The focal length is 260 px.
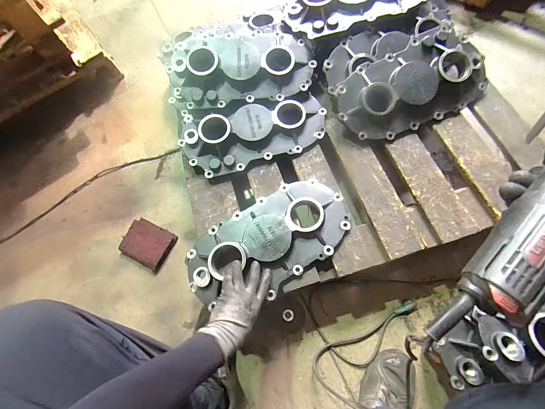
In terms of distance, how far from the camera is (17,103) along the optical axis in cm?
87.7

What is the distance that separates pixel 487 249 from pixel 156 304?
77.1 centimetres

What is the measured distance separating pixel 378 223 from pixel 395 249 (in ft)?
0.231

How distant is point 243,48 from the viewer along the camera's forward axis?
707 mm

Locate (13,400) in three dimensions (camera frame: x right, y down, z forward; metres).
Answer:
(-0.268, 0.203, 0.270)

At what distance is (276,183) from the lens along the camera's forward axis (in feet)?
2.253

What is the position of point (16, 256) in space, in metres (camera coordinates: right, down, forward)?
(-0.816, 0.167, 0.831)

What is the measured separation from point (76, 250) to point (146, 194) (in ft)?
0.898

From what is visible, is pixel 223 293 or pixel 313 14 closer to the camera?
pixel 223 293

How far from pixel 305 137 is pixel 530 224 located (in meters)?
0.537

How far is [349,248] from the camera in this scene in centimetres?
61.3

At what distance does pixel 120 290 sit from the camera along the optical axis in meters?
0.766

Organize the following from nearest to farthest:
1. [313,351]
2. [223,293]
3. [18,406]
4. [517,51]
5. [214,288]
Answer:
[18,406] < [223,293] < [214,288] < [313,351] < [517,51]

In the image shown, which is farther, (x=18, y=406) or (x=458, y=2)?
(x=458, y=2)

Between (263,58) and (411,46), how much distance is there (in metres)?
0.390

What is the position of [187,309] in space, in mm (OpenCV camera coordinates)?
(-238, 294, 732)

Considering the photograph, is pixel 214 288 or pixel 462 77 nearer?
pixel 214 288

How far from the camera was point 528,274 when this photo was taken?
220 millimetres

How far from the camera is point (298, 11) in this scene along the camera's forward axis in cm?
74.0

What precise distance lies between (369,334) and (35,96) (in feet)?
4.279

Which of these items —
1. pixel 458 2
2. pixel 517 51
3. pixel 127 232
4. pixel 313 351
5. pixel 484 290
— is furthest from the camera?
pixel 458 2

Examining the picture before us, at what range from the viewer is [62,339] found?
31.4 centimetres

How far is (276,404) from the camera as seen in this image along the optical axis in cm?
62.7
